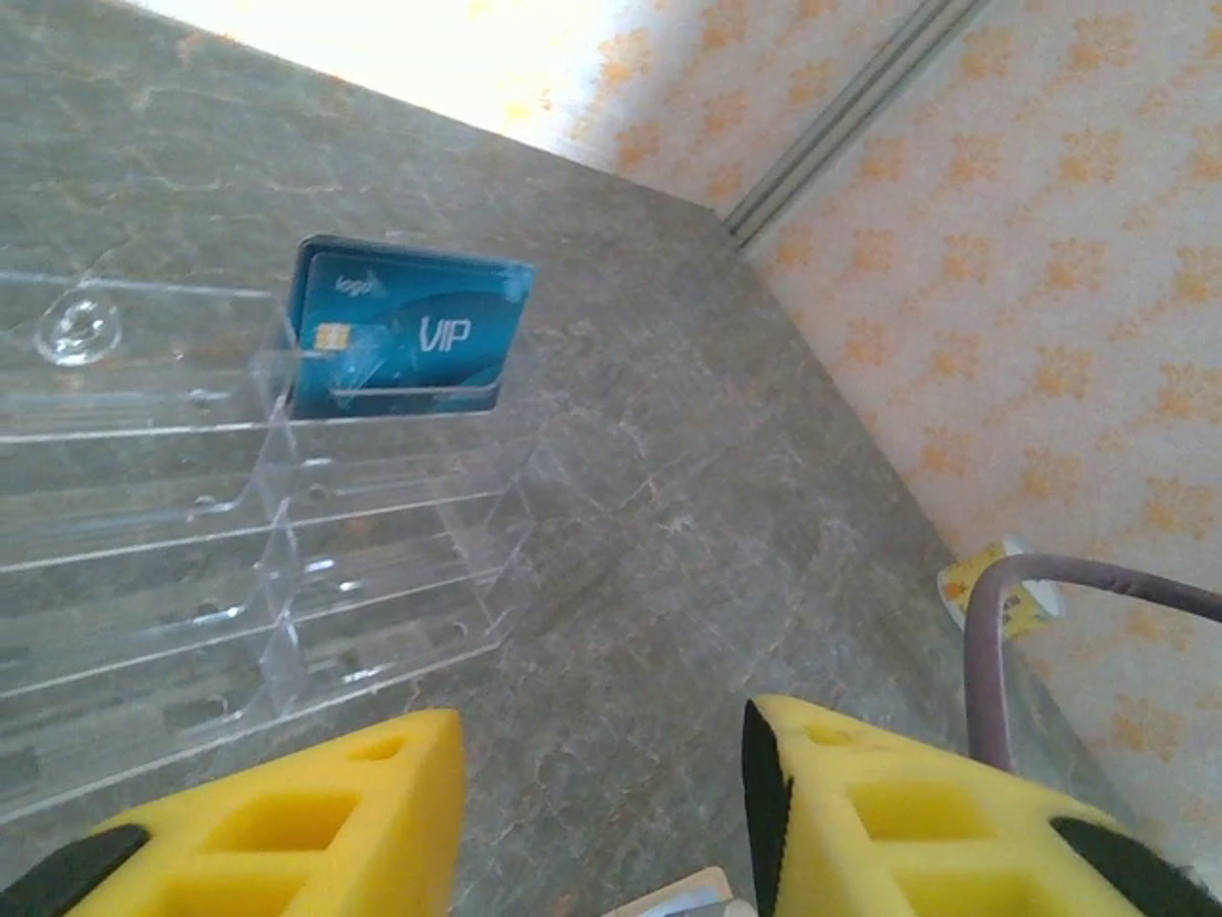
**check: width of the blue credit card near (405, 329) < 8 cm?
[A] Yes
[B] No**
A

